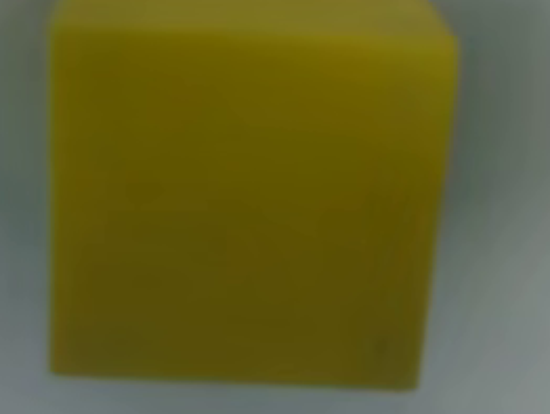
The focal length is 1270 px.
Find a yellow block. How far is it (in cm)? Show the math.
Location: (252, 104)
Edge pixels: (51, 157), (442, 173)
Apparent span = sqrt((442 - 51)^2 + (173 - 157)^2) = 391 px
Physical span ≈ 4.0 cm
Distance = focal length * physical span / apparent span = 1270 * 4.0 / 391 = 13.0 cm
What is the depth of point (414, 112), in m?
0.128
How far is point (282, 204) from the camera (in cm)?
13.1
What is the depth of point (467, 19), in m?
0.163
